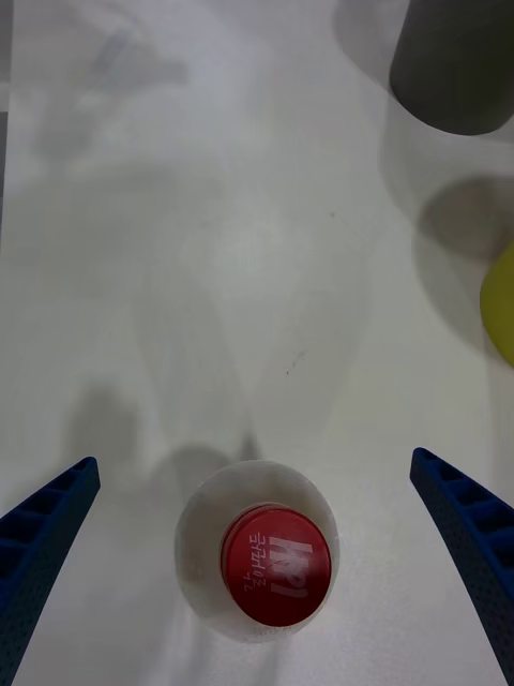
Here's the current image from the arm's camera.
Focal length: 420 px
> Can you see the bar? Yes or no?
No.
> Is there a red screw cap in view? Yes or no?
Yes.
